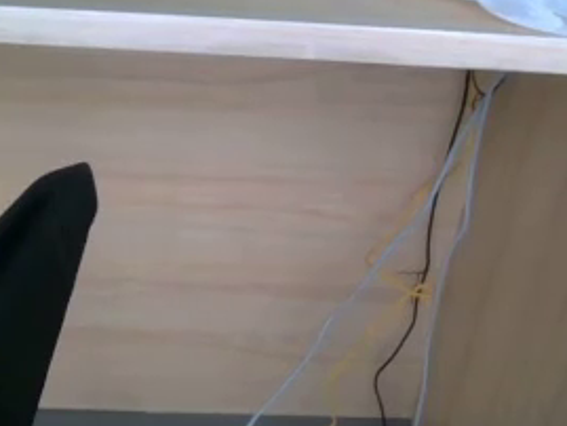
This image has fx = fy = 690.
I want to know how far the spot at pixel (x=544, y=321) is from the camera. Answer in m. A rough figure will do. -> 0.66 m
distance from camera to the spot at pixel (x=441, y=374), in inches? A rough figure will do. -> 39 in
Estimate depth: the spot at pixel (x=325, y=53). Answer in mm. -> 310 mm
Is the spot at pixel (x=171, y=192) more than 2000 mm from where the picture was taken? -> nope
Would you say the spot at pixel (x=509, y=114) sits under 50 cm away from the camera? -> nope
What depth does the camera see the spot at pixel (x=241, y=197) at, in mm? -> 943 mm
